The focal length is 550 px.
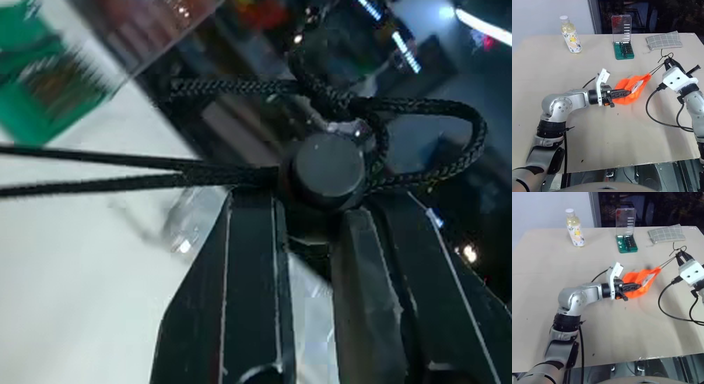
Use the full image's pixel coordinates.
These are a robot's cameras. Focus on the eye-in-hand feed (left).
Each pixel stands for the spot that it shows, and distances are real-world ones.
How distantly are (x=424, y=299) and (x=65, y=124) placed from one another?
1.144ft

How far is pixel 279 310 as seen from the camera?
67 mm

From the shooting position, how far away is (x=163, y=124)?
580 mm

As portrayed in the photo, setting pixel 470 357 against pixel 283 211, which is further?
pixel 283 211

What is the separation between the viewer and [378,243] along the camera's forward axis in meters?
0.078

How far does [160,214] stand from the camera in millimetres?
445

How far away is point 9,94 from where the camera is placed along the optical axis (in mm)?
342

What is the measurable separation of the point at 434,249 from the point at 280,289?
2.2cm

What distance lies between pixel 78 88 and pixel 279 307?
0.383 meters

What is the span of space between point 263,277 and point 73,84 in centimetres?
37.8

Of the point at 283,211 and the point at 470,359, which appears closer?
the point at 470,359

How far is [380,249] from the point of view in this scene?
77 millimetres

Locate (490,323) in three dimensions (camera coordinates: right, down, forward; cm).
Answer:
(2.7, 1.5, 6.6)

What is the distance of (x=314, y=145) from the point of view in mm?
90

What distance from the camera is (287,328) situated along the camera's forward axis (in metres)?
0.066

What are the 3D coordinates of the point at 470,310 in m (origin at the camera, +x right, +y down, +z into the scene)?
(0.025, 0.014, 0.066)
